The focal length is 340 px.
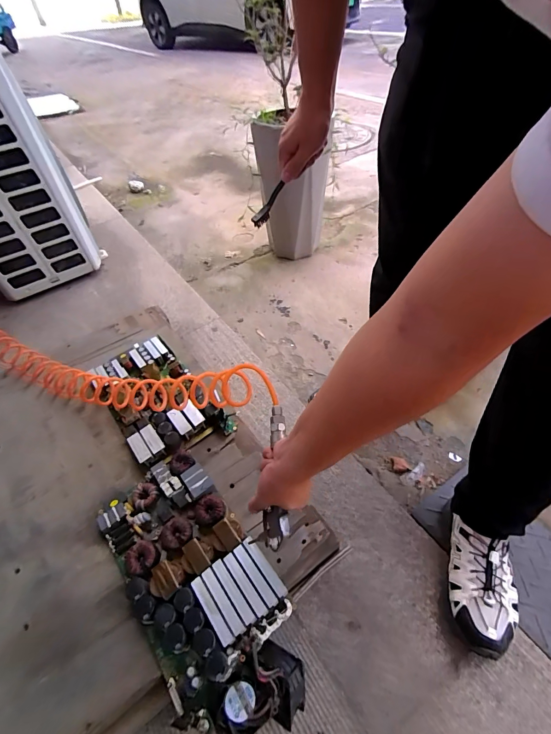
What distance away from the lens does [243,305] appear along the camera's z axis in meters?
1.337

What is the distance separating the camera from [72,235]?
1225mm

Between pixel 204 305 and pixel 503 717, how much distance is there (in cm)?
119.1

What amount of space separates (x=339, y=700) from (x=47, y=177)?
1.514m

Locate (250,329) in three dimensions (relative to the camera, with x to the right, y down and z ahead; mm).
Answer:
(-92, -136, 1243)

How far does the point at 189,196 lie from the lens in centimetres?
206.7

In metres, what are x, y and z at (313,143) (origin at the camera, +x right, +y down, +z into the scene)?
(0.057, -0.336, 0.509)

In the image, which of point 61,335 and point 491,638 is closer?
point 491,638

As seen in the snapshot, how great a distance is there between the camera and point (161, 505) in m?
0.619

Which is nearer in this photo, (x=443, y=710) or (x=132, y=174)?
(x=443, y=710)

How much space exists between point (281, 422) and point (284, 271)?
1.138m

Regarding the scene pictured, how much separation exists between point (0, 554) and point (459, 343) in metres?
0.778

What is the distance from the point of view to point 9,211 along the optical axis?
1.088 metres

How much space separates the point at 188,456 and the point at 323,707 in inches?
17.98

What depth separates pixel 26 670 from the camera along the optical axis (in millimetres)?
492

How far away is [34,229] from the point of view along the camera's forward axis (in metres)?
1.159

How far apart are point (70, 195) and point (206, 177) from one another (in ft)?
4.206

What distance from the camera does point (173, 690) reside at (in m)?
0.457

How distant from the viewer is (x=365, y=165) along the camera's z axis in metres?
2.041

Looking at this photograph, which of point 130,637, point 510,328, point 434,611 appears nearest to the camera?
point 510,328

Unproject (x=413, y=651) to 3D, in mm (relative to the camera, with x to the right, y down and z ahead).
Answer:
(232, 478, 568)

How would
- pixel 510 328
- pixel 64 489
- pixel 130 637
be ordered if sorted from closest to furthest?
pixel 510 328 → pixel 130 637 → pixel 64 489

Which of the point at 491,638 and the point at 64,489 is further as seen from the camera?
the point at 64,489
